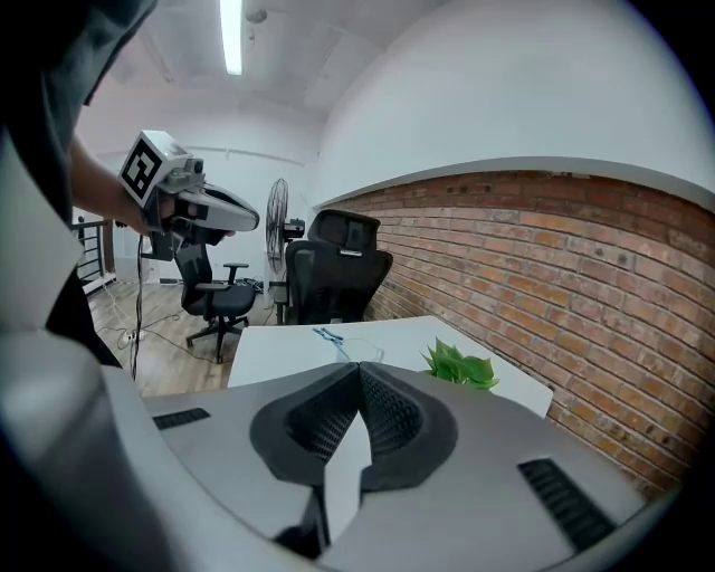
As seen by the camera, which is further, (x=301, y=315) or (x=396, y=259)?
(x=396, y=259)

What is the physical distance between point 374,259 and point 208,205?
69.8 centimetres

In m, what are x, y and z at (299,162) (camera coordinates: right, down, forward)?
(-0.933, -1.924, 2.258)

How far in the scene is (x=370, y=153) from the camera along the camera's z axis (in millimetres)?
1075

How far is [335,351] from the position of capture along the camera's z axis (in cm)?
44.6

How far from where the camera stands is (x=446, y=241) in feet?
2.445

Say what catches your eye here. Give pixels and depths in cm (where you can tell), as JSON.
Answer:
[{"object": "plant", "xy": [458, 365], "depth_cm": 23.7}, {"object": "cup", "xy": [358, 352], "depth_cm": 32.3}, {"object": "stick", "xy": [327, 333]}]

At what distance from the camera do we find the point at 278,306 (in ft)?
3.290

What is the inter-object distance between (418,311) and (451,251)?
0.358 metres

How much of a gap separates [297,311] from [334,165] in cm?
171.1

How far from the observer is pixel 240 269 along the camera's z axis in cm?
229.3

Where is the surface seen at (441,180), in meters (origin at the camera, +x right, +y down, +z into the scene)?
(0.426, -0.536, 0.742)

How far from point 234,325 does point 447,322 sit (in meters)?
1.872

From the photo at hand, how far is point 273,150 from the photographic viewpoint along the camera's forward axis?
2.017m

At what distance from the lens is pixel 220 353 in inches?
42.78

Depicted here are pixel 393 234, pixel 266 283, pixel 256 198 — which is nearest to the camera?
pixel 393 234

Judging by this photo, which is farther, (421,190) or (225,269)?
(225,269)

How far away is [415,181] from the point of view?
89.2 cm
